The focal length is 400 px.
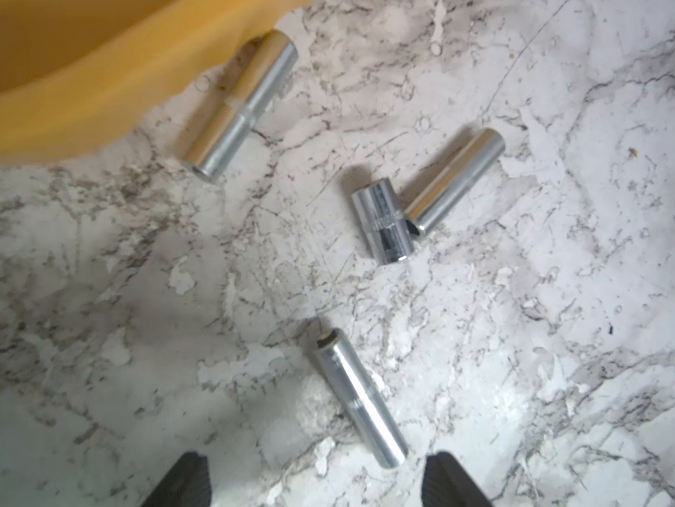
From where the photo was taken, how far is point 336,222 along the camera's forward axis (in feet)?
0.432

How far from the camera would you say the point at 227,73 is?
11.7 cm

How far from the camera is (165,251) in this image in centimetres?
11.2

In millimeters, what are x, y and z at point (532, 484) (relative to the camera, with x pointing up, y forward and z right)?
(-85, 168, 76)

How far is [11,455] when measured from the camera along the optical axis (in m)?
0.099

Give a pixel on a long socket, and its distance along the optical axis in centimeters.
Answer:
[359, 404], 12.9 centimeters

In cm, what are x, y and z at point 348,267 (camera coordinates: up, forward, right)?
(-0.4, 13.4, 0.3)

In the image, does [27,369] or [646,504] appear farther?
[646,504]

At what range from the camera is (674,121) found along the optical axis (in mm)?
195

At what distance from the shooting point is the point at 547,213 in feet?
0.547

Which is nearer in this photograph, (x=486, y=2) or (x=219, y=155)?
(x=219, y=155)

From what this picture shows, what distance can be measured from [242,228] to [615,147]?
16.2cm

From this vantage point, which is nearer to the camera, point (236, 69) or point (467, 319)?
point (236, 69)

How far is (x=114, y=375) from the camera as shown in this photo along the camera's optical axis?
0.108m

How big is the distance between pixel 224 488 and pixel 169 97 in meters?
0.107

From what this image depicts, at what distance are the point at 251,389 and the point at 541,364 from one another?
11.6 centimetres

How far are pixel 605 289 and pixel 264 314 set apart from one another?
0.147 metres

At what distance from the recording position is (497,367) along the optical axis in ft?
0.521

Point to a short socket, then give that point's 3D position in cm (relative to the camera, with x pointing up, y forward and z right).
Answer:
(382, 225), at (0.9, 13.1, 1.4)
